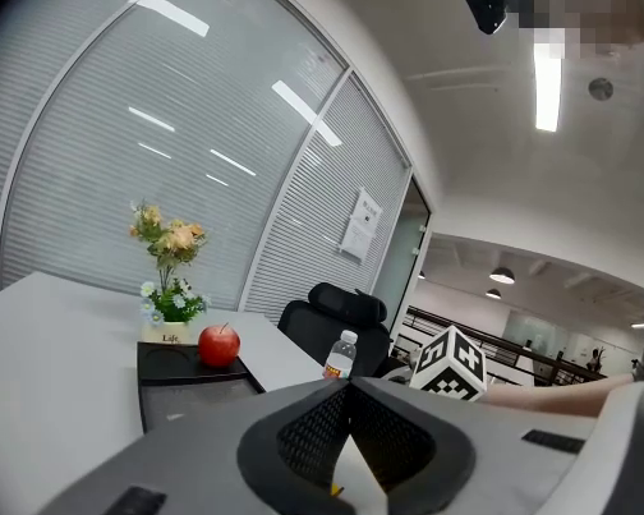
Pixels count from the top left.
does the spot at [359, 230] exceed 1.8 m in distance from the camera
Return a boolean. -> False
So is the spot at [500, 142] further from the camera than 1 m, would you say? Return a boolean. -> True
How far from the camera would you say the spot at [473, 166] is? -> About 2.36 m.
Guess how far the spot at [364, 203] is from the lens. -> About 1.41 m.
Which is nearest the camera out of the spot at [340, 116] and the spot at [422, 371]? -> The spot at [422, 371].
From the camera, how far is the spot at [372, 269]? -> About 1.65 m.
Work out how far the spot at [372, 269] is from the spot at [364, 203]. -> About 0.57 m.
